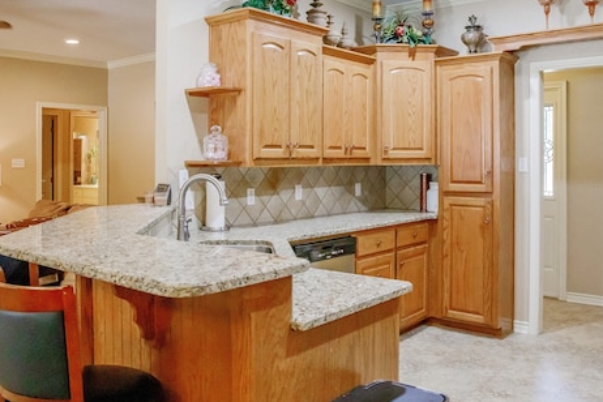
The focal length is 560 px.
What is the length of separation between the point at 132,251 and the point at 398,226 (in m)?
3.06

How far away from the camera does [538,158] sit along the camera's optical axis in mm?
4604

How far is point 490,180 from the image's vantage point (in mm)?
4490

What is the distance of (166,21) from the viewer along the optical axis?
3.50 metres

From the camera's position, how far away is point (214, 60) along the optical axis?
3.71 metres

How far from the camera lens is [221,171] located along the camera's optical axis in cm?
388

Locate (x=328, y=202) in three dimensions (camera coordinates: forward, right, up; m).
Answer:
(4.84, 0.23, -0.02)

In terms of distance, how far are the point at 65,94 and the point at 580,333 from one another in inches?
274

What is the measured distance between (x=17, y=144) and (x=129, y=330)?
21.2 feet

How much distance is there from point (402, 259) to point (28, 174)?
5.44m

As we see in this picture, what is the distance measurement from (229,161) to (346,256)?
108 cm

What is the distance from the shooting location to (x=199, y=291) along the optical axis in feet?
4.03

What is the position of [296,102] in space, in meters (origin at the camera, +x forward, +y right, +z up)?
(3.88, -0.03, 0.68)

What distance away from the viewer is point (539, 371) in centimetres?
382

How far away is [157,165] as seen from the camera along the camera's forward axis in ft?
11.9

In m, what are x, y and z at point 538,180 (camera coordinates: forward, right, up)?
(4.62, 1.93, 0.17)

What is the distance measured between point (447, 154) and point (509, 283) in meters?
1.18

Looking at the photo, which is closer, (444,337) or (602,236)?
(444,337)

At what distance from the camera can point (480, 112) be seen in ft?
14.8

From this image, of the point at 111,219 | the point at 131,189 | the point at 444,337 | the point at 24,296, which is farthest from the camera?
the point at 131,189

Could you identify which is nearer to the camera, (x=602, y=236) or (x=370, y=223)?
(x=370, y=223)

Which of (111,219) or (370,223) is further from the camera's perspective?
(370,223)

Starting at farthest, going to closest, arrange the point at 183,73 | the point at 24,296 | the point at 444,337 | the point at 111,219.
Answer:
the point at 444,337 > the point at 183,73 > the point at 111,219 > the point at 24,296
